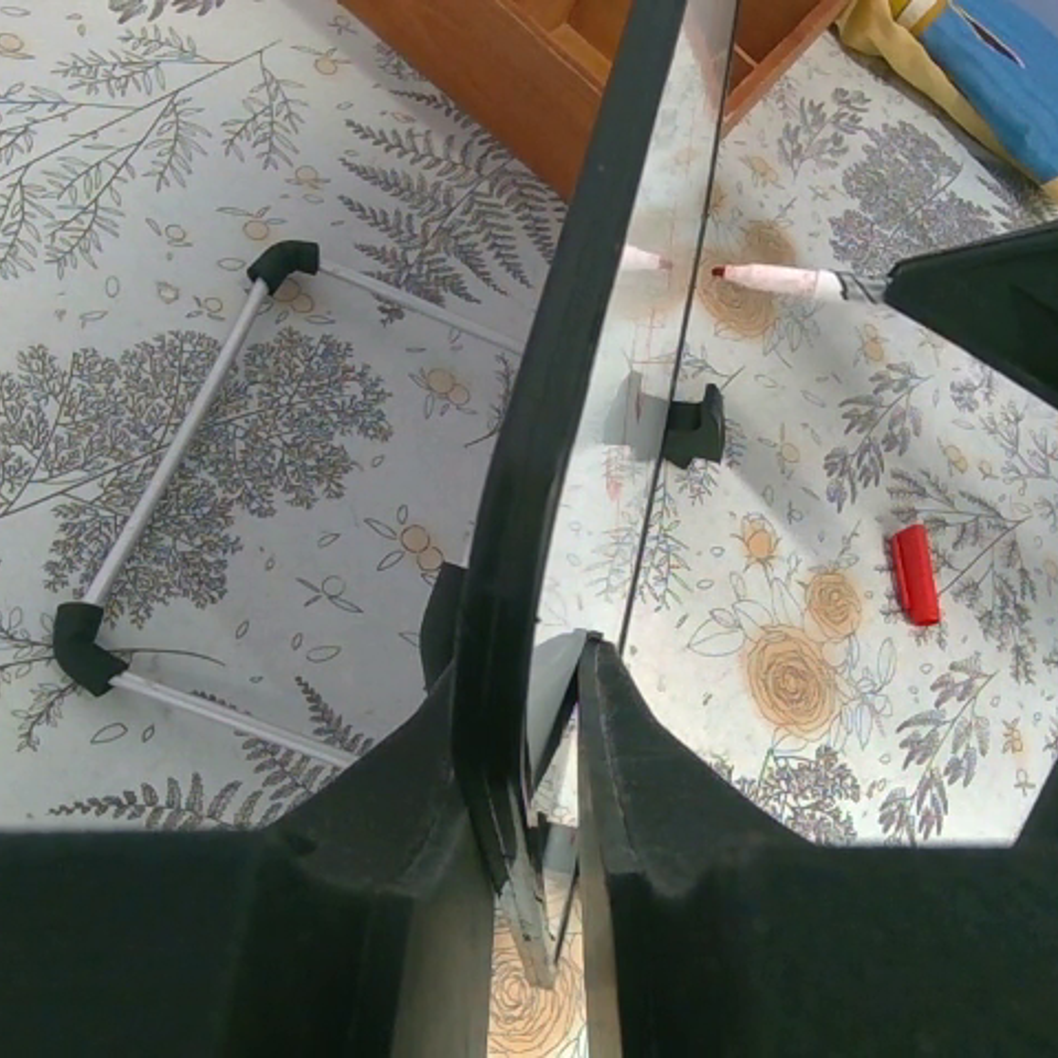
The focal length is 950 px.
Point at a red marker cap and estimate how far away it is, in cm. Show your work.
Location: (915, 574)
Endpoints: (906, 527), (924, 625)
Size in pixels = sqrt((924 - 906)**2 + (625 - 527)**2) = 100 px
True size ~ 4.0 cm
Depth = focal length * true size / size in pixels = 950 * 4.0 / 100 = 38.0 cm
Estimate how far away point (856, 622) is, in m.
0.36
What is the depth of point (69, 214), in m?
0.29
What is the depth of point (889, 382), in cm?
43.2
